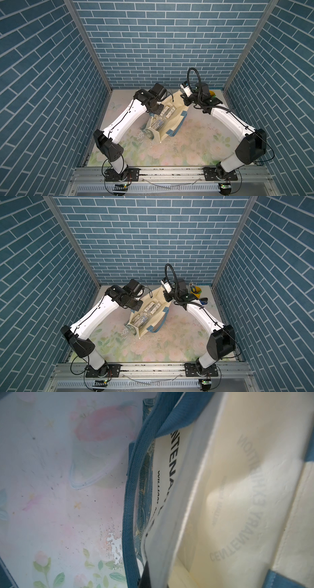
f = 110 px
In this image, the depth of the surface at (x=151, y=567) is roughly 7.7 centimetres.
In this image, the depth of the surface at (x=29, y=399) is roughly 30.8 centimetres.
In this image, the depth of the surface at (x=63, y=489) is roughly 31.3 centimetres.
In this image, the depth of the surface at (x=36, y=537) is roughly 31.4 centimetres.
